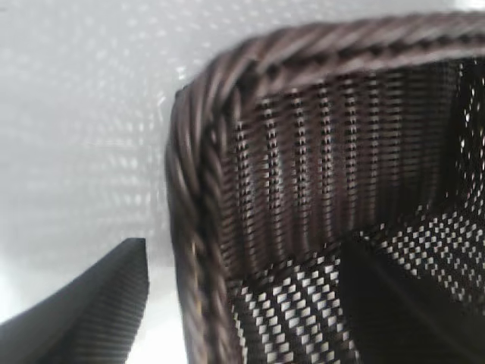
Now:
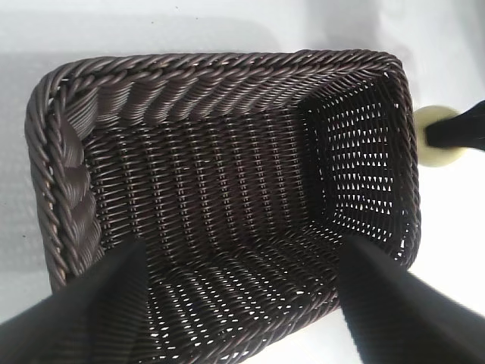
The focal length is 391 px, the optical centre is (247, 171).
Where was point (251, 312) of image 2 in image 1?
hidden
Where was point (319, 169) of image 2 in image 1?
[464, 140]
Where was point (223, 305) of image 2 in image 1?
hidden
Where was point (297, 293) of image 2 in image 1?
hidden
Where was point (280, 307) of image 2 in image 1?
hidden
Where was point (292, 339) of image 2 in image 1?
hidden
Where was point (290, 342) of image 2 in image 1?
hidden
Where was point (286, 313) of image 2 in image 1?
hidden
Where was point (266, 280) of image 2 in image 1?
hidden
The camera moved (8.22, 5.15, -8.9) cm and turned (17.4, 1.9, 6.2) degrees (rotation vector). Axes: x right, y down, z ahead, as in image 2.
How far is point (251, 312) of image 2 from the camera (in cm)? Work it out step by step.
Match in image 1: hidden, so can't triangulate
Depth ≈ 26.5 cm
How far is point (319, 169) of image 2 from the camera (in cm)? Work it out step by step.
Match in image 1: (464, 140)
Lens distortion: small
Without the rotation = (464, 140) rotated by (-17.4, -1.9, -6.2) degrees = (452, 237)
Disparity in x = 452 - 319 = 133 px
Pixels from centre = 452 - 247 = 205 px
Depth = (focal length · move right - pixels from centre · move ahead) / disparity = (391 · 8.22 - 205 · (-8.9)) / 133 = (3214.02 - (-1824.5)) / 133 = 5038.52 / 133 = 37.9 cm
